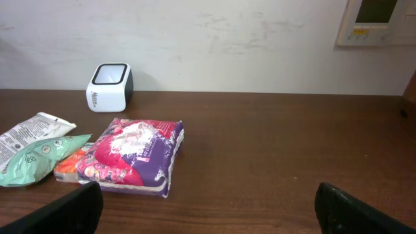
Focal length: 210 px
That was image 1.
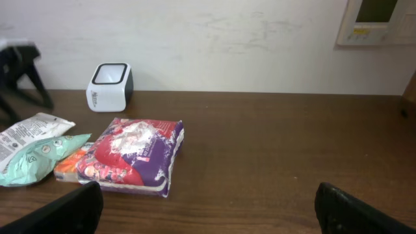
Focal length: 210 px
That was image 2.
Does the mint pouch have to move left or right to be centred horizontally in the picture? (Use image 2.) right
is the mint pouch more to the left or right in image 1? left
